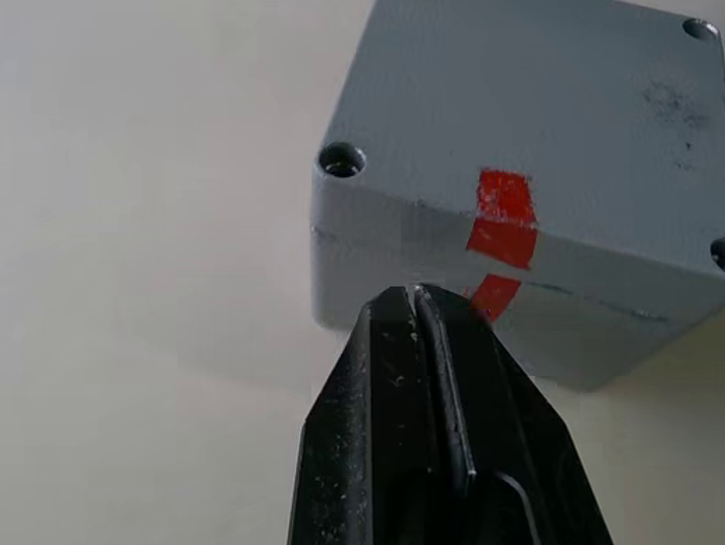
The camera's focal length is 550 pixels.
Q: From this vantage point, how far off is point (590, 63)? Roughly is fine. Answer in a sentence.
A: Point (590, 63) has a depth from the camera of 11 cm.
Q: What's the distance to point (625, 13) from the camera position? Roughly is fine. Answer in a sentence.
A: The scene depth at point (625, 13) is 13 cm.
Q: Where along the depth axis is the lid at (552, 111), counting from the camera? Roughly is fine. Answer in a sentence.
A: The camera is separated from the lid at (552, 111) by 11 cm.
